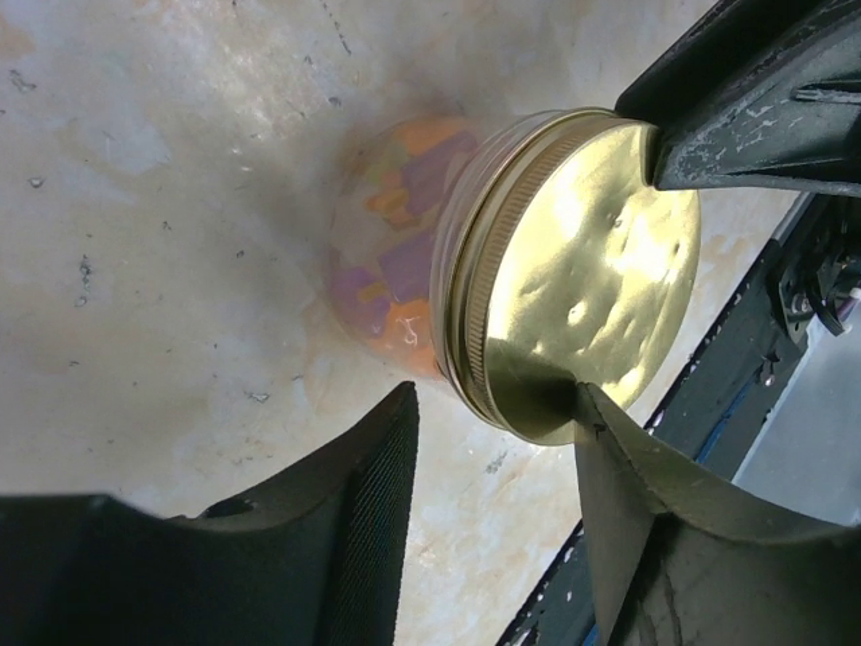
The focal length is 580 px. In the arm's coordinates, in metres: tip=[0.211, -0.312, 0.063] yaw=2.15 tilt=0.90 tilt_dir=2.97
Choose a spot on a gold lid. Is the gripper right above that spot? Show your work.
Gold lid: pixel (576, 268)
Where the gripper would land: (496, 398)
Error right in the image ≈ 0.009 m
Error up in the image ≈ 0.034 m
Image right, in the arm's axes = (cos(yaw), sin(yaw)) = (cos(2.15), sin(2.15)) = (-0.547, 0.837)
Image up, in the arm's axes = (-sin(yaw), cos(yaw)) = (-0.837, -0.547)
Move = error right × image right + error up × image up = 0.009 × (-0.547, 0.837) + 0.034 × (-0.837, -0.547) = (-0.033, -0.011) m
Target = tip + move = (0.211, -0.312) + (-0.033, -0.011) = (0.178, -0.323) m
Distance to move = √((-0.033)² + (-0.011)²) = 0.035 m
Lined up (within 0.02 m)? 0.035 ≥ 0.02, so no
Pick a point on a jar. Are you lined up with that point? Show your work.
Jar: pixel (513, 256)
Where the gripper would land: (496, 398)
Error right in the image ≈ -0.009 m (measured in the arm's xy plane; from this camera angle, the point appears right of the landing spot)
Error up in the image ≈ 0.039 m
Image right, in the arm's axes = (cos(yaw), sin(yaw)) = (cos(2.15), sin(2.15)) = (-0.547, 0.837)
Image up, in the arm's axes = (-sin(yaw), cos(yaw)) = (-0.837, -0.547)
Move = error right × image right + error up × image up = -0.009 × (-0.547, 0.837) + 0.039 × (-0.837, -0.547) = (-0.028, -0.029) m
Target = tip + move = (0.211, -0.312) + (-0.028, -0.029) = (0.183, -0.341) m
Distance to move = √((-0.028)² + (-0.029)²) = 0.040 m
Lined up (within 0.02 m)? 0.040 ≥ 0.02, so no
